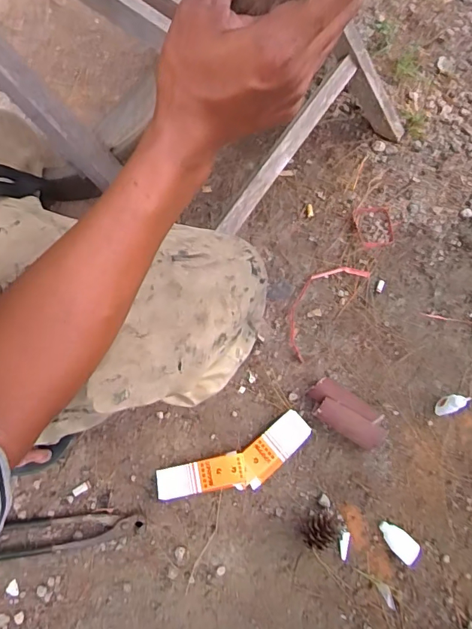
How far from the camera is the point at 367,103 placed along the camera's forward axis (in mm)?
835

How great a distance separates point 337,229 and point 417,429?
35.8 centimetres

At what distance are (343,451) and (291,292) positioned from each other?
0.870ft

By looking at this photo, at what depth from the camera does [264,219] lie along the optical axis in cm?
81.0

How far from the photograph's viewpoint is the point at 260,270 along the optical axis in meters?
0.545

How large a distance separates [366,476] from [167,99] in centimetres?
58.3

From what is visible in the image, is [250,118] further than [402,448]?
No

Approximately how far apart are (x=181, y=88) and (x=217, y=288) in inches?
9.30

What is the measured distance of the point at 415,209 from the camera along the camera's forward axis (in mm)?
829

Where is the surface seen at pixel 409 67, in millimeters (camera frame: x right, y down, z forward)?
(353, -503, 923)

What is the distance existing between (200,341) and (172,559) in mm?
352

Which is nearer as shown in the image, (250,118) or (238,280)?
(250,118)

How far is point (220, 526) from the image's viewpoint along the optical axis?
2.105 feet

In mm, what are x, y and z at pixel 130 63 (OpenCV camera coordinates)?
(-210, -500, 905)

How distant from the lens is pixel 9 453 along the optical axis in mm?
287

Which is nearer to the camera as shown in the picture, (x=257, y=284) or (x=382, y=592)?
(x=257, y=284)

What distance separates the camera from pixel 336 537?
60.9cm

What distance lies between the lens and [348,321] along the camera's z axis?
2.447 ft

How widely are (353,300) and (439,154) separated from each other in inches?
14.09

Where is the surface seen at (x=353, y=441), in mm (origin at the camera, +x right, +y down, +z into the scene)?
(174, 189, 672)

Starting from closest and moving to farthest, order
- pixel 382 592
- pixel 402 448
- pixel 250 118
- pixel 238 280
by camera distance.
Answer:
1. pixel 250 118
2. pixel 238 280
3. pixel 382 592
4. pixel 402 448

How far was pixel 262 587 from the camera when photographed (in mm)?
614

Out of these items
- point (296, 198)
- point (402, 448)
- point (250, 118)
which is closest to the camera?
point (250, 118)
